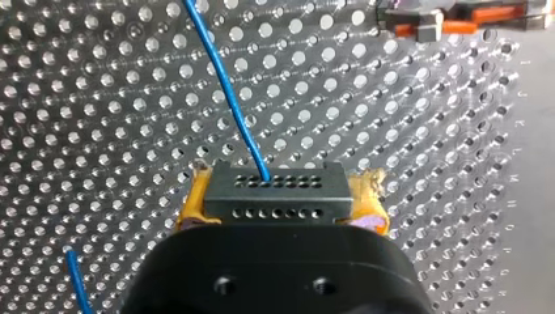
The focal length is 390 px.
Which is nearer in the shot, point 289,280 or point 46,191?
point 289,280

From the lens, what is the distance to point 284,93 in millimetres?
276

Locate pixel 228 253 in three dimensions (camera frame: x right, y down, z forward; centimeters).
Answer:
(-1.0, 1.8, 7.9)

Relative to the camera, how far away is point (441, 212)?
0.967 ft

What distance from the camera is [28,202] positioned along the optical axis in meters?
0.335

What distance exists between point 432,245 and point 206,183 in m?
0.237

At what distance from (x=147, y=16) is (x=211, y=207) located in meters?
0.201

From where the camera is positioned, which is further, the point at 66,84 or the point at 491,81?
the point at 66,84

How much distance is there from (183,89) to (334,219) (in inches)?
7.85

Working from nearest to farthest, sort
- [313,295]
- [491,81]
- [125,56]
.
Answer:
[313,295] → [491,81] → [125,56]

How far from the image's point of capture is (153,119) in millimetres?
295

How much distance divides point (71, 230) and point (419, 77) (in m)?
0.306

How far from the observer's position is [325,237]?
0.083m

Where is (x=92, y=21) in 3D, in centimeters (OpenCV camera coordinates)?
(-12.8, -9.8, 27.4)

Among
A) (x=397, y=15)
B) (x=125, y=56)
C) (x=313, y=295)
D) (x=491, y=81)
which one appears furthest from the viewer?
(x=125, y=56)

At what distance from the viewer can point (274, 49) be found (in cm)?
26.6

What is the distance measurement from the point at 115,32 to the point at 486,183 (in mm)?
283

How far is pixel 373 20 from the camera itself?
0.252 meters

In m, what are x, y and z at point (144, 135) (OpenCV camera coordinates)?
(-0.101, -0.020, 0.300)

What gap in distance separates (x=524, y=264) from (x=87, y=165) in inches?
13.84

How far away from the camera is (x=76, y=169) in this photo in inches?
12.51

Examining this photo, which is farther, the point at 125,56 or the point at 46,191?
the point at 46,191

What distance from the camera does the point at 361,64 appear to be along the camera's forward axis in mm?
263
